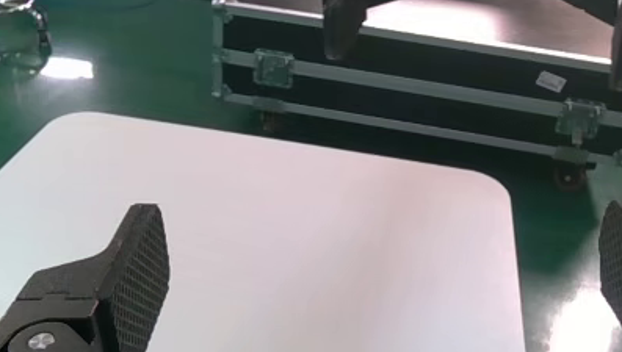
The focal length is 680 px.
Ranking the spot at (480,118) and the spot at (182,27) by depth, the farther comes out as the spot at (182,27).
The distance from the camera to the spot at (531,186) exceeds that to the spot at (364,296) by 4.7 ft.
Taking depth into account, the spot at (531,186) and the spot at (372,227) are 4.9 ft apart.
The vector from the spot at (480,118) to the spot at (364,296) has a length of 4.3 ft.
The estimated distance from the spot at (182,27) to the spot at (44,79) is 2.1 ft.
